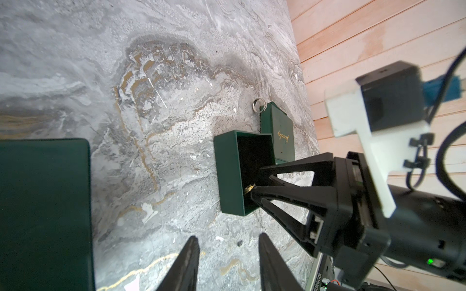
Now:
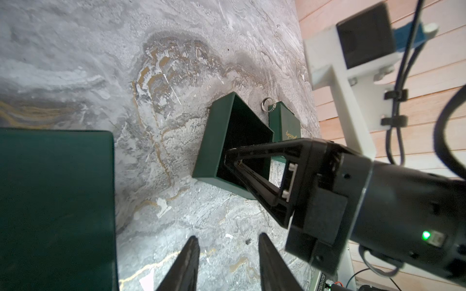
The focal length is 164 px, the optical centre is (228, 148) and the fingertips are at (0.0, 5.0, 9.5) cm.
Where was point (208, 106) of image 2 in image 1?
[195, 109]
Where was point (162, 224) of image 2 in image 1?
[148, 229]
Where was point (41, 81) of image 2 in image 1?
[17, 89]
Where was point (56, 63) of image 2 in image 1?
[33, 70]
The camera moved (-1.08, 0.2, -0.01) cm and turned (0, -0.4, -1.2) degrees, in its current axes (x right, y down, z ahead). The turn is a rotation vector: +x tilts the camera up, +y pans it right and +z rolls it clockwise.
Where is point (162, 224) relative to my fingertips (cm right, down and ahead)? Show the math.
Same point in image 1: (148, 229)
Lens distortion: small
Without the rotation = (148, 229) rotated by (0, 0.4, 1.2) degrees = (148, 227)
Disparity in x = 148 − 162 = -14 px
Pixels from centre = 148 − 228 = -80 px
Depth = (focal length × move right − pixels from centre × move ahead) / disparity = (164 × (-1.08) − (-80) × (-0.01)) / (-14) = (-177.12 − 0.8) / (-14) = -177.92 / (-14) = 12.7 cm
Right of the camera ≈ -5.1 cm
Down from the camera ≈ 5.5 cm
Offset = (right, down, depth) − fingertips = (-5.1, 5.5, 12.7) − (0.0, 5.0, 9.5) = (-5.1, 0.5, 3.2) cm
Between the fingers? no
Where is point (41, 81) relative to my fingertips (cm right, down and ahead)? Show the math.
Same point in image 1: (17, 89)
Lens distortion: small
Without the rotation = (17, 89) rotated by (0, 0.4, 1.2) degrees = (21, 85)
Disparity in x = 21 − 41 = -20 px
Pixels from centre = 21 − 228 = -207 px
Depth = (focal length × move right − pixels from centre × move ahead) / disparity = (164 × (-1.08) − (-207) × (-0.01)) / (-20) = (-177.12 − 2.07) / (-20) = -179.19 / (-20) = 9.0 cm
Right of the camera ≈ -10.4 cm
Down from the camera ≈ -3.5 cm
Offset = (right, down, depth) − fingertips = (-10.4, -3.5, 9.0) − (0.0, 5.0, 9.5) = (-10.4, -8.5, -0.5) cm
Between the fingers? no
